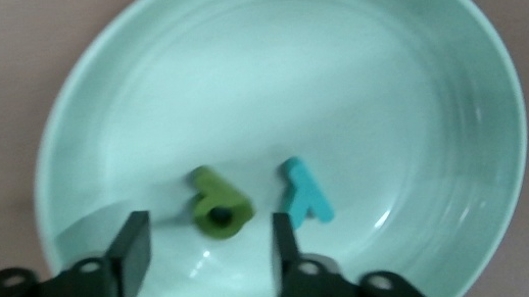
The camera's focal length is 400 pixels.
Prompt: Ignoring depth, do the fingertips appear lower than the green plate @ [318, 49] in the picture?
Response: Yes.

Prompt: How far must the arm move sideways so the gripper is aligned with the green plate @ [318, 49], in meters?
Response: With respect to the gripper tips, the lateral displacement of the green plate @ [318, 49] is 0.044 m to the right.

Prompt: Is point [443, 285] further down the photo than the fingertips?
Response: Yes.

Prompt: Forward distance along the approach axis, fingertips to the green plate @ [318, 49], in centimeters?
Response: Measured along the approach axis, the fingertips are short of the green plate @ [318, 49] by 0.8 cm.

